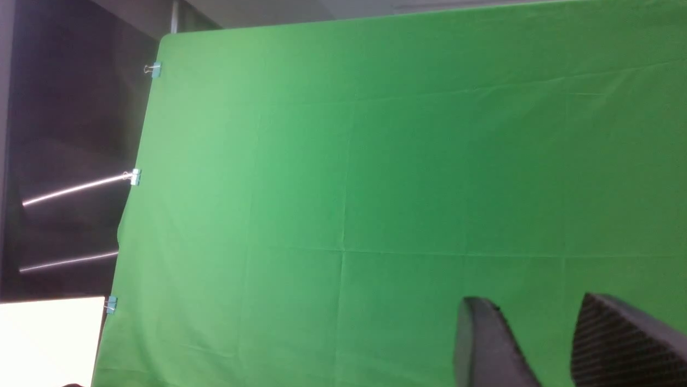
range to pixel (337,217): 62.2 cm
pixel (661,352) z-depth: 9.2 cm
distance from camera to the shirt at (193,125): no shirt visible
range to the plain green backdrop at (379,188): 60.8 cm
